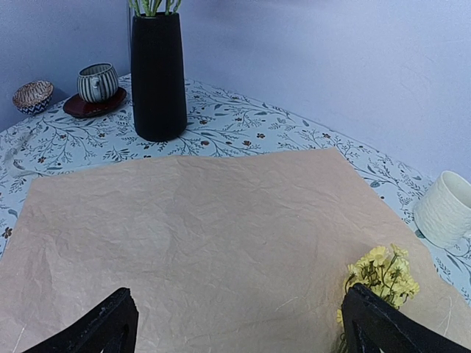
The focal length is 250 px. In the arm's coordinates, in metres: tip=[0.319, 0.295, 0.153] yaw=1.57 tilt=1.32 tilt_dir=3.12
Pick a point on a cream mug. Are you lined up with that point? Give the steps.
Cream mug: at (442, 212)
Spot straight below the gripper: below the picture
Offset right in the picture ≈ 0.305 m
Offset up in the picture ≈ 0.134 m
Picture right, in the arm's axes = (cos(yaw), sin(yaw)) = (cos(1.57), sin(1.57)) = (0.001, 1.000)
Picture up, in the arm's axes = (-sin(yaw), cos(yaw)) = (-1.000, 0.001)
Move = offset right × picture right + offset up × picture up = 0.305 × (0.001, 1.000) + 0.134 × (-1.000, 0.001) = (-0.134, 0.305) m
New position = tip + move = (0.319, 0.295) + (-0.134, 0.305) = (0.185, 0.600) m
Length of the move = √((-0.134)² + 0.305²) = 0.333 m
Lined up (within 0.02 m)? 0.333 ≥ 0.02, so no
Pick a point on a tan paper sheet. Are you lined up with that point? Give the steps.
Tan paper sheet: at (231, 250)
Spot straight below the gripper: below the picture
Offset right in the picture ≈ 0.005 m
Offset up in the picture ≈ 0.118 m
Picture right, in the arm's axes = (cos(yaw), sin(yaw)) = (cos(1.57), sin(1.57)) = (0.001, 1.000)
Picture up, in the arm's axes = (-sin(yaw), cos(yaw)) = (-1.000, 0.001)
Move = offset right × picture right + offset up × picture up = 0.005 × (0.001, 1.000) + 0.118 × (-1.000, 0.001) = (-0.118, 0.005) m
New position = tip + move = (0.319, 0.295) + (-0.118, 0.005) = (0.201, 0.300) m
Length of the move = √((-0.118)² + 0.005²) = 0.118 m
Lined up (within 0.02 m)? 0.118 ≥ 0.02, so no
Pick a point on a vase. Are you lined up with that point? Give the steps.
Vase: at (157, 75)
Spot straight below the gripper: below the picture
Offset right in the picture ≈ -0.117 m
Offset up in the picture ≈ 0.327 m
Picture right, in the arm's axes = (cos(yaw), sin(yaw)) = (cos(1.57), sin(1.57)) = (0.001, 1.000)
Picture up, in the arm's axes = (-sin(yaw), cos(yaw)) = (-1.000, 0.001)
Move = offset right × picture right + offset up × picture up = -0.117 × (0.001, 1.000) + 0.327 × (-1.000, 0.001) = (-0.327, -0.117) m
New position = tip + move = (0.319, 0.295) + (-0.327, -0.117) = (-0.008, 0.178) m
Length of the move = √((-0.327)² + (-0.117)²) = 0.347 m
Lined up (within 0.02 m)? 0.347 ≥ 0.02, so no
